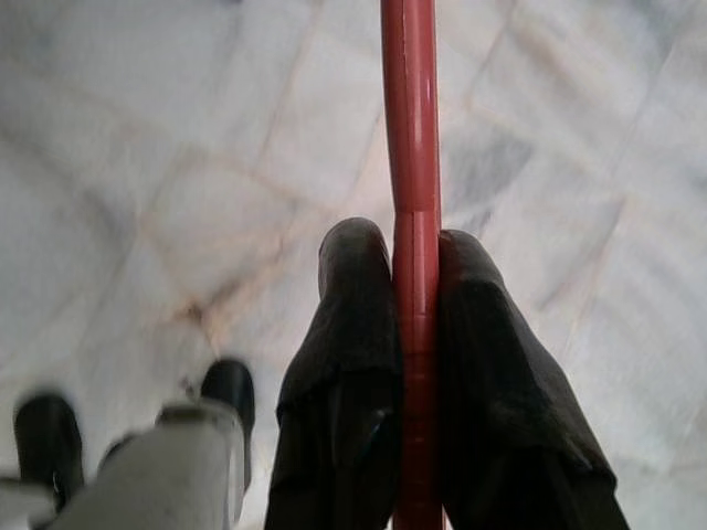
Am I right that the point at column 164, row 391 is closer to the camera than the point at column 686, row 148, or not?
yep
Am I right that the point at column 126, row 307 is closer to the camera than the point at column 519, row 65, or not?
yep
Estimate the distance that separates the point at column 126, row 307 and the point at column 213, row 334.
121 mm
Depth to the point at column 213, row 334, please.
602 mm
Give me the range from the camera to the point at column 286, row 182.
625 mm
In this picture, how far from the camera is the point at column 304, row 187?
627 mm
